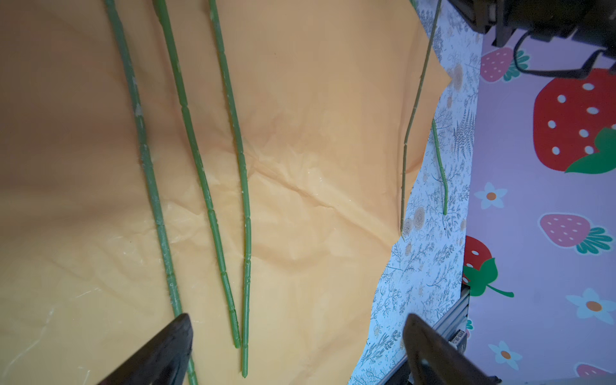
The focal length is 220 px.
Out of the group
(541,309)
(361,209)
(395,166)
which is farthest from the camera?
(541,309)

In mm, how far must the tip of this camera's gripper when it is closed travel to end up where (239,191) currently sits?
115

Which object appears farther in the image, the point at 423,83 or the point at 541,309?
the point at 541,309

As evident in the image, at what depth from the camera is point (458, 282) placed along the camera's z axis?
0.525 meters

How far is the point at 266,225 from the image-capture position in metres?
0.198

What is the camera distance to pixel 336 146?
0.238 m

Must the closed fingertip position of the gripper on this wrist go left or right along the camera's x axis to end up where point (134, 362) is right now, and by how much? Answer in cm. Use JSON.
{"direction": "left", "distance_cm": 5.1}

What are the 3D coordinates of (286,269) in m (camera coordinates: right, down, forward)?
(-0.013, 0.065, 0.217)

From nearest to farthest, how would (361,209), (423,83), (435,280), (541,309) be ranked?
(361,209), (423,83), (435,280), (541,309)

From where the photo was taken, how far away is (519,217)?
0.480 meters

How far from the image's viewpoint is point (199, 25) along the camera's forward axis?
15.0cm

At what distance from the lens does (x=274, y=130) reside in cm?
19.2

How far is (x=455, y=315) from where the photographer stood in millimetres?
530

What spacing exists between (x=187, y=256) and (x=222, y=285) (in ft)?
0.126

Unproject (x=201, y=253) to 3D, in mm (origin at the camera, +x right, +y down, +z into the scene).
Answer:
(-76, 38, 167)

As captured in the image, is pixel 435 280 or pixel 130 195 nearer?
pixel 130 195

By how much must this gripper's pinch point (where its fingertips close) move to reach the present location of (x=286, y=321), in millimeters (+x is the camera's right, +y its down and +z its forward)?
(-13, 66, 129)

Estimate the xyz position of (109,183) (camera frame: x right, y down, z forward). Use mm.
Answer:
(-116, -10, 131)

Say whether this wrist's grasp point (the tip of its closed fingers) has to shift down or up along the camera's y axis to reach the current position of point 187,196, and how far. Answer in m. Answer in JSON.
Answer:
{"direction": "up", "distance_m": 0.054}

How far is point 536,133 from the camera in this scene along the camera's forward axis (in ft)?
1.456

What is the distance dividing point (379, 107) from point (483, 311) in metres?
0.607

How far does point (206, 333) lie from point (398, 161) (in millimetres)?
299

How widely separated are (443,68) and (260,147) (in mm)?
369

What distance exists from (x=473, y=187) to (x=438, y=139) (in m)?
0.247

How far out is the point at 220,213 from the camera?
0.173m

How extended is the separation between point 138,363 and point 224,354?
0.144 m

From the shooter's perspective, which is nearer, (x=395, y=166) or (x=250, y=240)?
(x=250, y=240)
